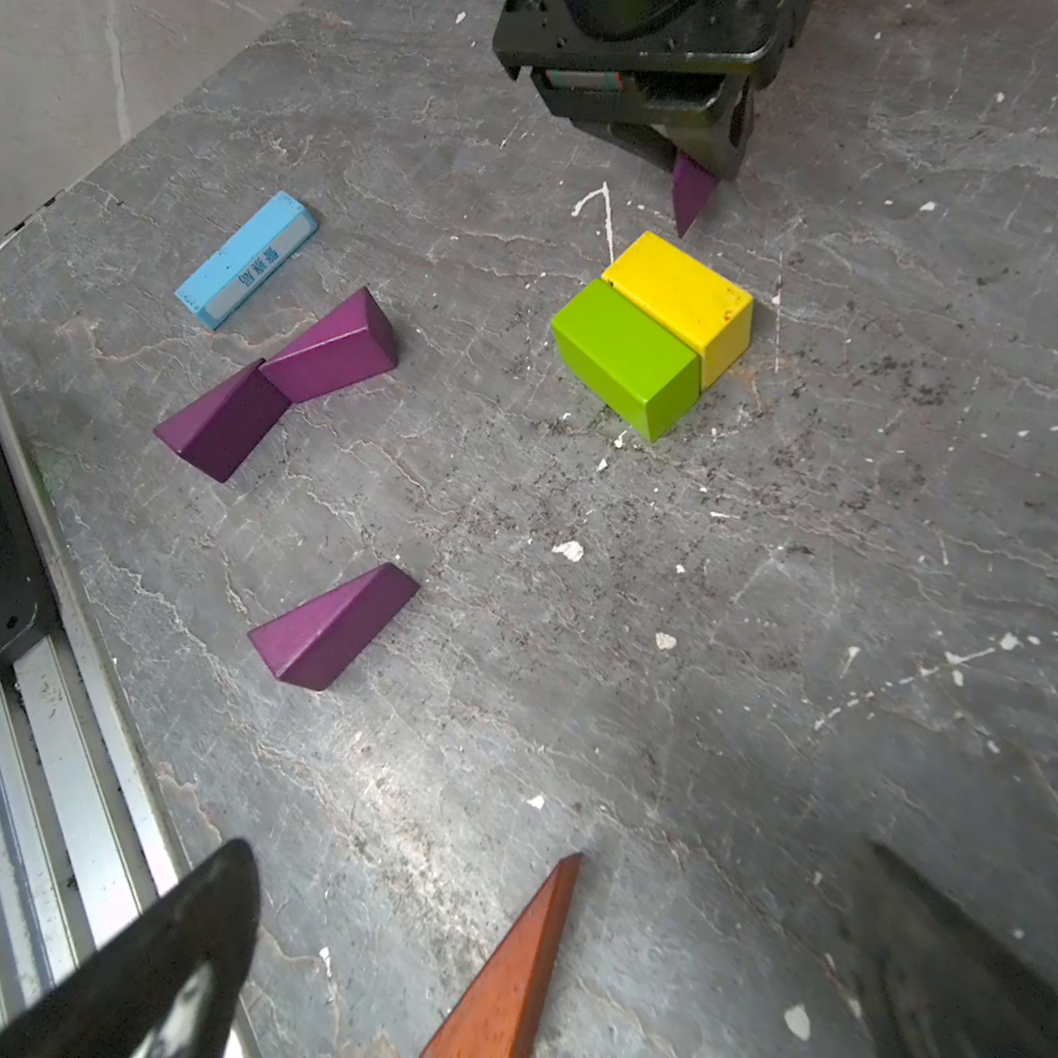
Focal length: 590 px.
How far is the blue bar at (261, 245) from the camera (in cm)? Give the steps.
True size ≈ 8.6 cm
Edge pixels: (193, 313), (304, 204)
Size in the image = √((304 - 193)² + (313 - 204)²) = 156 px
Depth = focal length × true size / size in the image = 590 × 8.6 / 156 = 32.5 cm
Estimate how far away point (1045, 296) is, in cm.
24.0
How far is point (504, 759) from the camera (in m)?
0.221
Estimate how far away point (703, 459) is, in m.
0.246
